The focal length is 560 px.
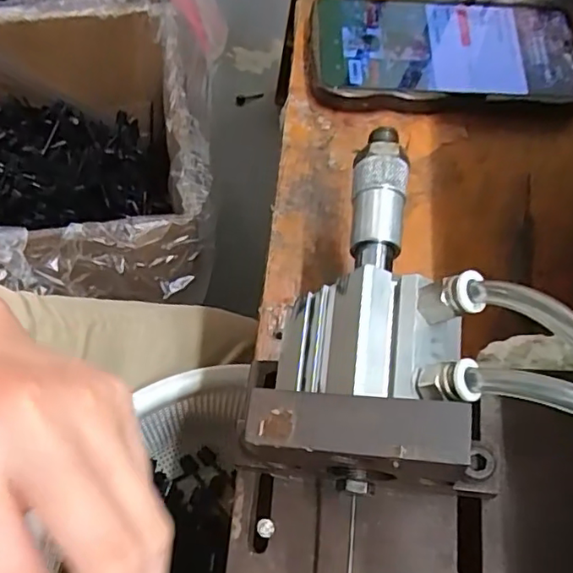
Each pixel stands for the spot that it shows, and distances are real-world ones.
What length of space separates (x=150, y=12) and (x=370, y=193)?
61.1 cm

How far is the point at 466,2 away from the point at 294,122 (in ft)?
0.453

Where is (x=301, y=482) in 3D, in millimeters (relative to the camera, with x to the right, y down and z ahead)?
(6, 86, 240)

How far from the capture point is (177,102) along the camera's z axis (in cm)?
68.2

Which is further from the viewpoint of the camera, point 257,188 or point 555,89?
point 257,188

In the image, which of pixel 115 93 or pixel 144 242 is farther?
pixel 115 93

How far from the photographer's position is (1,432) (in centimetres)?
12.9

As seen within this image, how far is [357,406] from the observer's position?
0.601ft

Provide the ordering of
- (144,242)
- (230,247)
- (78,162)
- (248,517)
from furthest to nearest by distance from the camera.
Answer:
1. (230,247)
2. (78,162)
3. (144,242)
4. (248,517)

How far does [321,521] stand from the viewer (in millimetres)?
232

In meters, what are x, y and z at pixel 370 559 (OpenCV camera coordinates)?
(0.034, 0.112, 0.222)

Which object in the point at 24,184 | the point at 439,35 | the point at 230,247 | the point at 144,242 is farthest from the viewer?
the point at 230,247

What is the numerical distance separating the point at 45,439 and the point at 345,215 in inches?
9.29

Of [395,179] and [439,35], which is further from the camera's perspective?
[439,35]

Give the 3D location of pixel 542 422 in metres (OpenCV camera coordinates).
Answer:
(0.104, 0.058, 0.240)

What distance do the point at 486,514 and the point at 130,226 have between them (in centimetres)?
48.0

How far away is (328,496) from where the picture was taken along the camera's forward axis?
236 millimetres

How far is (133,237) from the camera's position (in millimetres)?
604

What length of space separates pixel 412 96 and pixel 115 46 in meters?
0.530

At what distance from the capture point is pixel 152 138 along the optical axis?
88.2 cm

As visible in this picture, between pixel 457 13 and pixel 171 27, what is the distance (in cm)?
46.4

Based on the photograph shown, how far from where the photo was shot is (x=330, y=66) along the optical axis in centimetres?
36.4

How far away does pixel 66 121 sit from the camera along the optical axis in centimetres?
80.8
